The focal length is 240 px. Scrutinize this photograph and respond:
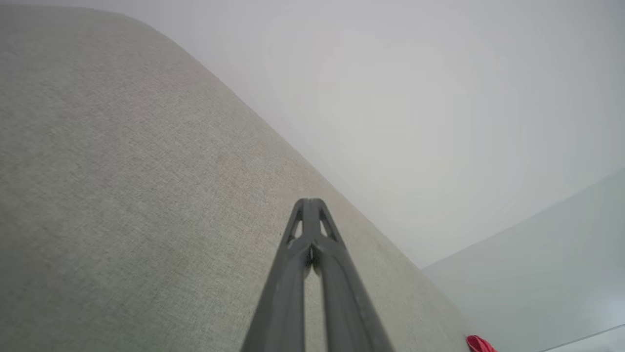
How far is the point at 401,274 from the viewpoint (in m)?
0.434

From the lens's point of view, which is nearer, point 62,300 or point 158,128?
point 62,300

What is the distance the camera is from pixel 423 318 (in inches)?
15.36

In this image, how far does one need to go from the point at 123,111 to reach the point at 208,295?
0.187 metres

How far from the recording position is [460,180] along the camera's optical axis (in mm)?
654

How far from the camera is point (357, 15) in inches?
18.84

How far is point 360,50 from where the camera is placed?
1.676 ft

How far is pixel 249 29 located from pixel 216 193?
42.7cm

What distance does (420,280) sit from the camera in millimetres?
494

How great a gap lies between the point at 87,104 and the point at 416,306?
510 millimetres

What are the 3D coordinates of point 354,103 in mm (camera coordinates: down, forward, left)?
(-154, 573, -104)

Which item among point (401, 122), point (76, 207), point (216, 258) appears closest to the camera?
point (76, 207)

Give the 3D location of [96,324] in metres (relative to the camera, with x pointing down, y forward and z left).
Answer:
(0.089, 0.129, 0.121)

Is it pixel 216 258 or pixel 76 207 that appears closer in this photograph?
pixel 76 207

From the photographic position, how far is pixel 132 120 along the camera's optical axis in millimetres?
226

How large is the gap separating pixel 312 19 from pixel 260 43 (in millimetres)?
123

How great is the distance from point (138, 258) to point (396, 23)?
552 millimetres

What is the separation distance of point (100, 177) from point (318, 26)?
18.71 inches

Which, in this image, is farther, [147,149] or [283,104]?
[283,104]

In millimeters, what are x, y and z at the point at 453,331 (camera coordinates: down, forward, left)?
(323, 460, -282)

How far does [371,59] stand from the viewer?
1.697 feet

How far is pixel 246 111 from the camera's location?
412 mm

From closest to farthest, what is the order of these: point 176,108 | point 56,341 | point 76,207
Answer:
point 56,341 → point 76,207 → point 176,108
